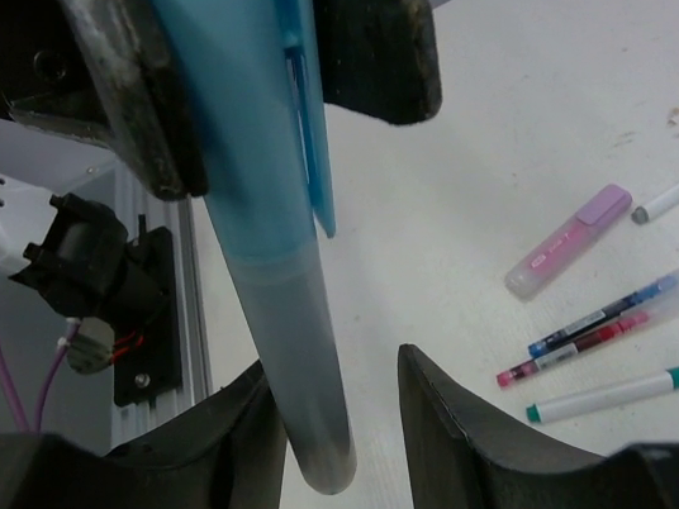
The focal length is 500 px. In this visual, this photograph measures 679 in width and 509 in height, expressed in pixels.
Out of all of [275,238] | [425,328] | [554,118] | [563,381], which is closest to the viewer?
[275,238]

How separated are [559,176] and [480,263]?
0.345 feet

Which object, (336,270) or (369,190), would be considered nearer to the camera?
(336,270)

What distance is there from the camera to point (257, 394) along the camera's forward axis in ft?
0.33

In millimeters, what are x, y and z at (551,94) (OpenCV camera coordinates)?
(203, -153, 475)

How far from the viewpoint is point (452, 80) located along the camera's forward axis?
53.4 cm

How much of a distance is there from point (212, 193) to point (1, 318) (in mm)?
687

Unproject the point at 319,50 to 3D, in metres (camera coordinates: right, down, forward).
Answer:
(-0.002, -0.023, 0.058)

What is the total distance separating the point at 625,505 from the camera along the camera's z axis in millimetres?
36

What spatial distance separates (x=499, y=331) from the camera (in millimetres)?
376

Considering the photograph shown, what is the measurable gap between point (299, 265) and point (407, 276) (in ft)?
1.20

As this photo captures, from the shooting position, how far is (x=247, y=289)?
0.07 meters

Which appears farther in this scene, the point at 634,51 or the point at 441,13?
the point at 441,13

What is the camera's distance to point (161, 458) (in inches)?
2.84

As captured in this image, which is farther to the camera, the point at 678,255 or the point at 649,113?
the point at 649,113

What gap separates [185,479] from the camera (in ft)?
0.20

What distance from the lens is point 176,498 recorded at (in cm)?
6.0

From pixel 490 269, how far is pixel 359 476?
193mm

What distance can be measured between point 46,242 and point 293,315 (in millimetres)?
379

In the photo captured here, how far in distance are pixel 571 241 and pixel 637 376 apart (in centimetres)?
10.9

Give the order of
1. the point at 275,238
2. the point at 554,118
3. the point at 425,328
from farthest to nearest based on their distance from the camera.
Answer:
the point at 554,118
the point at 425,328
the point at 275,238

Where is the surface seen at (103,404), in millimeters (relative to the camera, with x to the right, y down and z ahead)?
(-233, 148, 486)

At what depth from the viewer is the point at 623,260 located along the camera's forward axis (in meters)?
0.37
